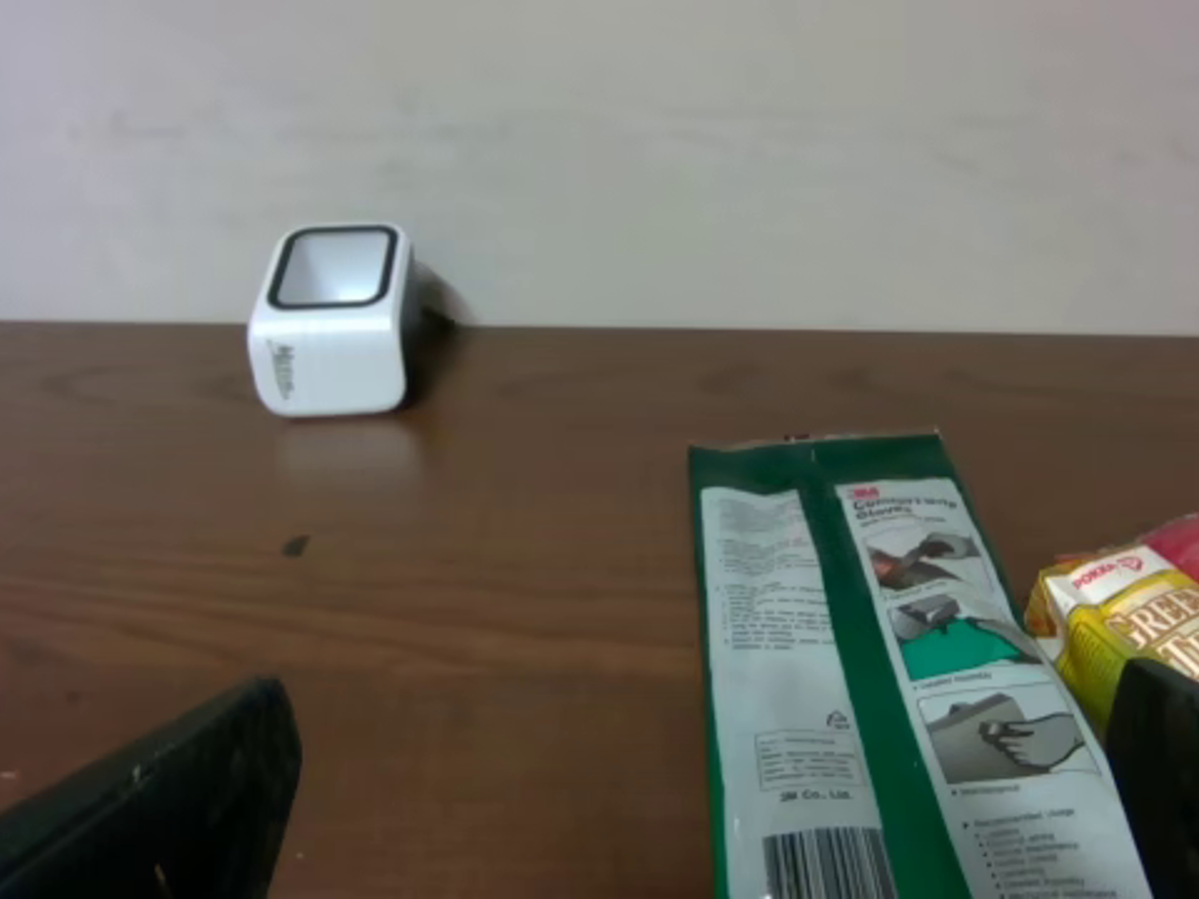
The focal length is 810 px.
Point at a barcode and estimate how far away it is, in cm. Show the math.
Location: (825, 862)
Opposite edges: (765, 862), (888, 862)
Size in the image = 888 - 765 = 123 px
Real size ~ 3.6 cm
Depth = focal length * real size / size in the image = 810 * 3.6 / 123 = 23.7 cm
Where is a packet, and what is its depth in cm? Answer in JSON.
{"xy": [912, 775], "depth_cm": 26.4}
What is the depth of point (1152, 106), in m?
0.534
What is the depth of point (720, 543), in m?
0.379
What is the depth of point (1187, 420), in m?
0.503
